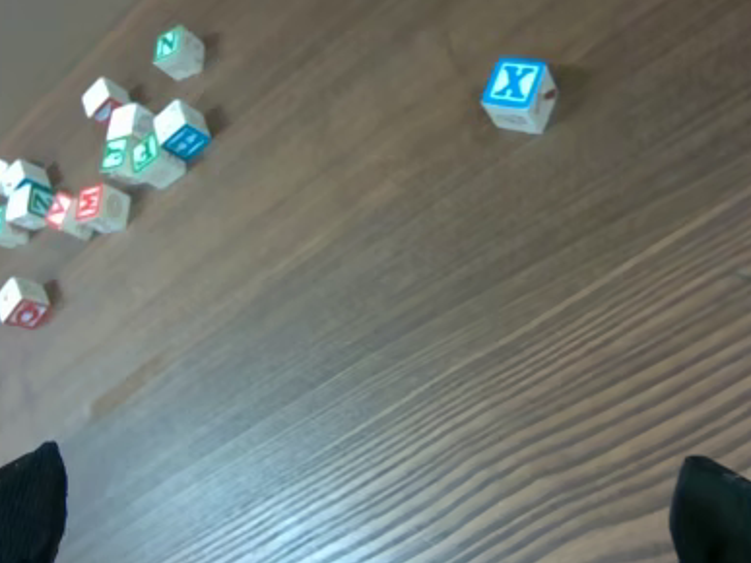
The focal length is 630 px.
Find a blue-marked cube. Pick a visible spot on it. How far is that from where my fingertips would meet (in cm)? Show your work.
Where the fingertips would meet: at (367, 486), depth ≈ 9.5 cm
Blue-marked cube: at (519, 98), depth ≈ 34.5 cm
Forward = object depth − fingertip depth = 34.5 − 9.5 = 25.0 cm
Right of the fingertips ≈ 8.3 cm
Down from the fingertips ≈ -12.1 cm
Total distance = √(forward² + right² + down²) = √(25.0² + 8.3² + (-12.1)²) = 29.0 cm
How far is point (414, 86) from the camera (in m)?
0.42
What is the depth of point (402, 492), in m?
0.34
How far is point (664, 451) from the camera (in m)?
0.28
